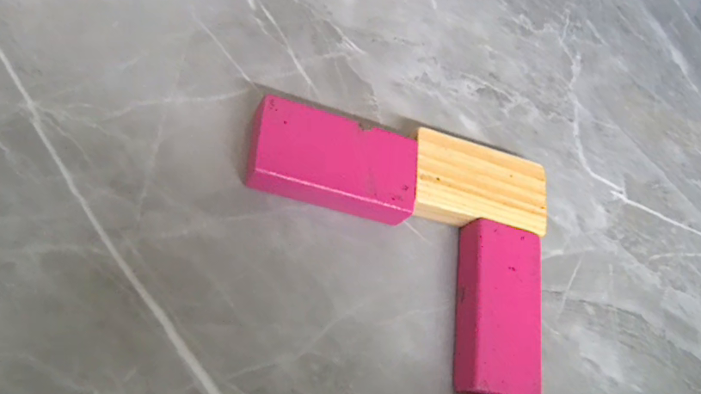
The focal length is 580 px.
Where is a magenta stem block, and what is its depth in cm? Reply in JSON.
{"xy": [499, 311], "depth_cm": 21.3}
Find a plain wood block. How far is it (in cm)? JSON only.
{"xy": [481, 182], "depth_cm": 22.5}
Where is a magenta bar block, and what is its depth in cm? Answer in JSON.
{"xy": [331, 159], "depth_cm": 20.2}
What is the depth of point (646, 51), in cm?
30.5
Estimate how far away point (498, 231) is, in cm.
22.1
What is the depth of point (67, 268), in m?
0.175
